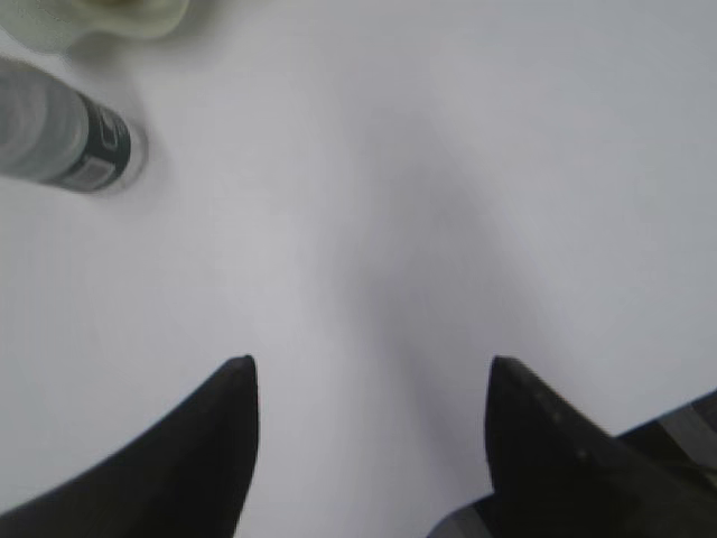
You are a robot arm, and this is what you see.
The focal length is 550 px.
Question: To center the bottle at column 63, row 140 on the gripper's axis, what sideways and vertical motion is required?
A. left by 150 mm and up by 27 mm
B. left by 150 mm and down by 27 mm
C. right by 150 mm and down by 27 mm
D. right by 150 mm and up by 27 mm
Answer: A

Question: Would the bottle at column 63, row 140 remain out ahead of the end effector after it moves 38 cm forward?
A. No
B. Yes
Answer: A

